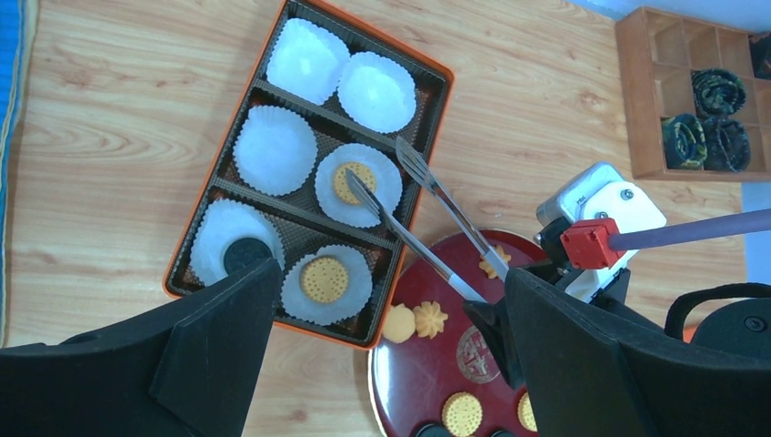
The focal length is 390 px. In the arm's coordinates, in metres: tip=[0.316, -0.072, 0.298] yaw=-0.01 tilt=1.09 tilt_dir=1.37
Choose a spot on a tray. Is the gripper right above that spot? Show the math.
Tray: at (309, 231)
Spot straight below the gripper: (300, 284)
Error right in the picture ≈ 0.006 m
Error up in the picture ≈ 0.055 m
Picture right, in the arm's axes = (cos(yaw), sin(yaw)) = (cos(-0.01), sin(-0.01)) = (1.000, -0.010)
Picture up, in the arm's axes = (-sin(yaw), cos(yaw)) = (0.010, 1.000)
Move = error right × picture right + error up × picture up = 0.006 × (1.000, -0.010) + 0.055 × (0.010, 1.000) = (0.007, 0.055) m
Target = tip + move = (0.316, -0.072) + (0.007, 0.055) = (0.323, -0.017) m
Distance to move = √(0.007² + 0.055²) = 0.055 m
Lined up (within 0.02 m)? 0.055 ≥ 0.02, so no
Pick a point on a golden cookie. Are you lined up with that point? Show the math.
Golden cookie: at (325, 273)
Spot straight below the gripper: (300, 284)
Error right in the picture ≈ 0.025 m
Error up in the picture ≈ 0.012 m
Picture right, in the arm's axes = (cos(yaw), sin(yaw)) = (cos(-0.01), sin(-0.01)) = (1.000, -0.010)
Picture up, in the arm's axes = (-sin(yaw), cos(yaw)) = (0.010, 1.000)
Move = error right × picture right + error up × picture up = 0.025 × (1.000, -0.010) + 0.012 × (0.010, 1.000) = (0.025, 0.012) m
Target = tip + move = (0.316, -0.072) + (0.025, 0.012) = (0.341, -0.060) m
Distance to move = √(0.025² + 0.012²) = 0.028 m
Lined up (within 0.02 m)? 0.028 ≥ 0.02, so no
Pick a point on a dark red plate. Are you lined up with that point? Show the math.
Dark red plate: at (424, 369)
Spot straight below the gripper: (300, 284)
Error right in the picture ≈ 0.147 m
Error up in the picture ≈ -0.091 m
Picture right, in the arm's axes = (cos(yaw), sin(yaw)) = (cos(-0.01), sin(-0.01)) = (1.000, -0.010)
Picture up, in the arm's axes = (-sin(yaw), cos(yaw)) = (0.010, 1.000)
Move = error right × picture right + error up × picture up = 0.147 × (1.000, -0.010) + (-0.091) × (0.010, 1.000) = (0.146, -0.092) m
Target = tip + move = (0.316, -0.072) + (0.146, -0.092) = (0.462, -0.164) m
Distance to move = √(0.146² + (-0.092)²) = 0.173 m
Lined up (within 0.02 m)? 0.173 ≥ 0.02, so no
